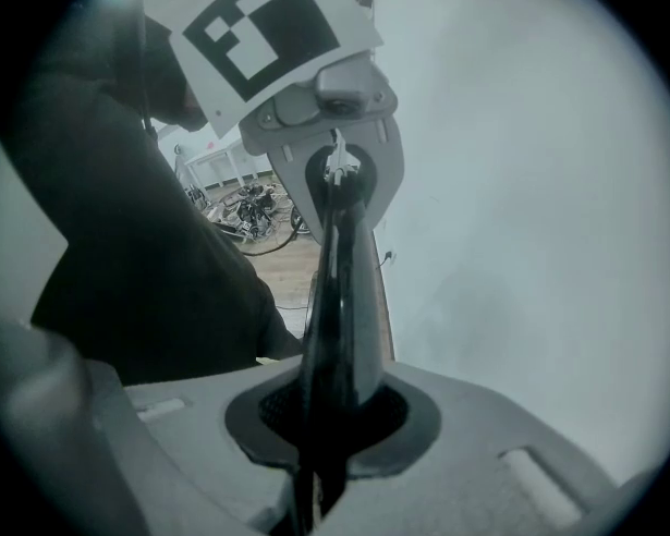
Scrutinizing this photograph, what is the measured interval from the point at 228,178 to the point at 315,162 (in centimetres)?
450.8

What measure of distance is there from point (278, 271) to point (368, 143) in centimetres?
144.9

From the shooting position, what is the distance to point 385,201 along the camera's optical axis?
125 millimetres

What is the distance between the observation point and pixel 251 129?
0.272ft

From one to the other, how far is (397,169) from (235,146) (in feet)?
13.90

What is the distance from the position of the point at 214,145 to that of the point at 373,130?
441.2cm

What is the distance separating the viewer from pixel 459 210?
33.6 centimetres

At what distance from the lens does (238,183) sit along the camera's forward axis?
321.1 cm

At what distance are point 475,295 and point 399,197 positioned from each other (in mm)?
611

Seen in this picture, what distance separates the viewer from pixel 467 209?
30.5 centimetres

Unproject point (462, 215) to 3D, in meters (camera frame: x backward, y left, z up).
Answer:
(-0.326, -0.304, 0.129)

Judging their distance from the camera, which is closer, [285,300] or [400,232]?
[400,232]

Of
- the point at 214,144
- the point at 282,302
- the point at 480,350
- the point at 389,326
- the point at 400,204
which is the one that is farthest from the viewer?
the point at 214,144

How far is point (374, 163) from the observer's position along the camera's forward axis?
0.351ft

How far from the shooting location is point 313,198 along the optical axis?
12.8cm

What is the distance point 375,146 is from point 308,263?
138.0 cm

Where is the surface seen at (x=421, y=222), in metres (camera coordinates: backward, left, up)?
(-0.549, -0.313, 0.167)

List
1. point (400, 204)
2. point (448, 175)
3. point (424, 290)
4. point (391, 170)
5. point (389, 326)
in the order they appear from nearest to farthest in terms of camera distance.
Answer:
1. point (391, 170)
2. point (448, 175)
3. point (424, 290)
4. point (400, 204)
5. point (389, 326)

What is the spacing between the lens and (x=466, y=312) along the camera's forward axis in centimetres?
31.4

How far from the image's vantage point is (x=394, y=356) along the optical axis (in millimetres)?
807

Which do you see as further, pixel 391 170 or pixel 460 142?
pixel 460 142

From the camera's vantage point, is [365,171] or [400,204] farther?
[400,204]

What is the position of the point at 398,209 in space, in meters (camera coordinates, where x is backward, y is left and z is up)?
(-0.775, -0.317, 0.295)
